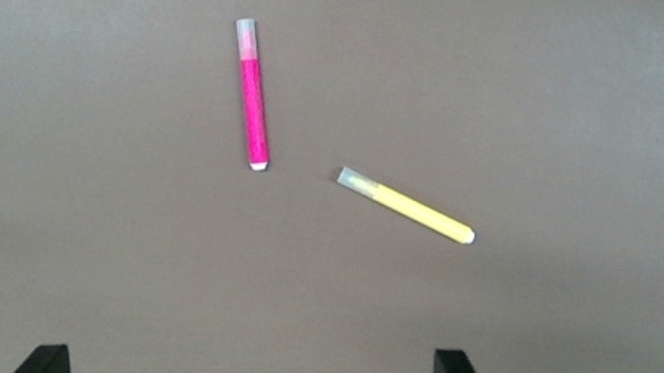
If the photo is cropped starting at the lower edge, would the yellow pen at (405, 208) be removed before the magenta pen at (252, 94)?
yes

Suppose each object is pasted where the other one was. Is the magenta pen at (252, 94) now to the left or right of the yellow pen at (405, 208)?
right

